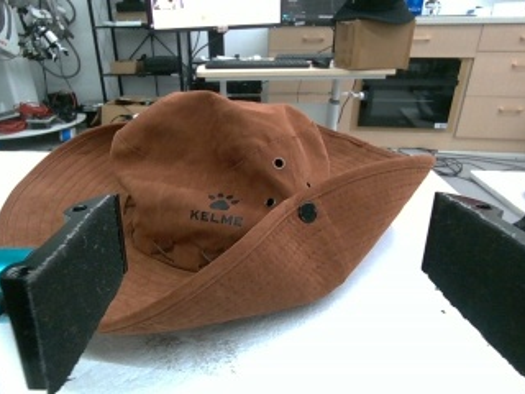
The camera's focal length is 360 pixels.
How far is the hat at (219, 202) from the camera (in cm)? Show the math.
Physical size ≈ 29.4 cm
Edge pixels: (6, 246), (432, 160)
Apparent size = √((432 - 6)² + (246 - 160)²) = 435 px
Depth = focal length × physical size / apparent size = 360 × 29.4 / 435 = 24.3 cm
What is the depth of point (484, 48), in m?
2.30
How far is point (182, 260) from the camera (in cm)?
24.1
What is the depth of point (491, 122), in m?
2.45
